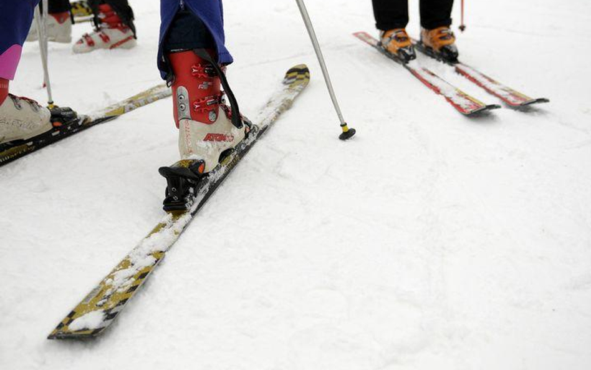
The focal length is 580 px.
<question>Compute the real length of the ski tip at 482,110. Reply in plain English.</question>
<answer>Judging from the image, the ski tip at 482,110 is about 0.5 feet long.</answer>
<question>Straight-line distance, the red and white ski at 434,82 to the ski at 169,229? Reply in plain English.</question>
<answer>Taking depth into account, the red and white ski at 434,82 and the ski at 169,229 are 5.5 feet apart.</answer>
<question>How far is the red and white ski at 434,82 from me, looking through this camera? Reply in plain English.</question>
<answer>From the lens, the red and white ski at 434,82 is about 9.8 feet away.</answer>
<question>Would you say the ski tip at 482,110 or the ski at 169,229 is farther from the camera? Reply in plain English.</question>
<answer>Between the ski tip at 482,110 and the ski at 169,229, the greater distance from the camera belongs to the ski tip.</answer>
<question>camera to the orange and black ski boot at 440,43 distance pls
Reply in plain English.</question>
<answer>The orange and black ski boot at 440,43 lies at roughly 11.0 feet from the camera.</answer>
